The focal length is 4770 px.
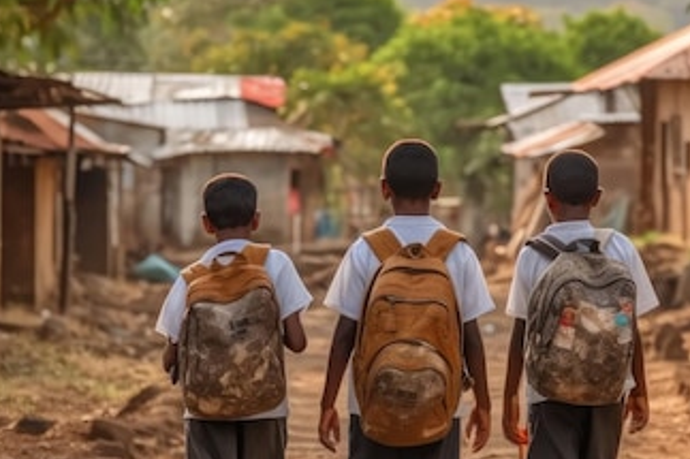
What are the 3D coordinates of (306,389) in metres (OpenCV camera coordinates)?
(-0.32, 1.34, 39.92)

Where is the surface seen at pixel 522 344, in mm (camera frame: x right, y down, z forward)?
(594, 386, 15956)

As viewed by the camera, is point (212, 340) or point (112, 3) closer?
point (212, 340)

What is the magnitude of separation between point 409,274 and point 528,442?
1.18 metres

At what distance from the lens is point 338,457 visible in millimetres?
28866

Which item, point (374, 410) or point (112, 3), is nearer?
point (374, 410)

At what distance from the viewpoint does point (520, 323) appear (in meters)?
16.0

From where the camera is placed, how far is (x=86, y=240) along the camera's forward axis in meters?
79.5

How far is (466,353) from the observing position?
15.4 metres

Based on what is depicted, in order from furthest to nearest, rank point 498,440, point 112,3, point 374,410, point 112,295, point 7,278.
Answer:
point 112,295 → point 7,278 → point 112,3 → point 498,440 → point 374,410

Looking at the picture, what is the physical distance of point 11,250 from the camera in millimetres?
58188

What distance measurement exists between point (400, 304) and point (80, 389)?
2213cm

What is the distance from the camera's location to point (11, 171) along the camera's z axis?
59.8 metres

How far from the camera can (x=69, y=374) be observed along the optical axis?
3917cm

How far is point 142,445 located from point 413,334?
14.3 meters

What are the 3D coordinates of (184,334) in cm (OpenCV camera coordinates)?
(-51, 34, 1528)

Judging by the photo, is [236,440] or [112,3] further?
[112,3]

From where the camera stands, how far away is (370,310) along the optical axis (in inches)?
586

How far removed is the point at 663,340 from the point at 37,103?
28.2ft

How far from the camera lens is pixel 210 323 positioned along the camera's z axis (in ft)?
49.6

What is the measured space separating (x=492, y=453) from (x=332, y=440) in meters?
13.4

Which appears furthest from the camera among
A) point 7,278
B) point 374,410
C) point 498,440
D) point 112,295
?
point 112,295

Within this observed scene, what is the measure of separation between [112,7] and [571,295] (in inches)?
1005
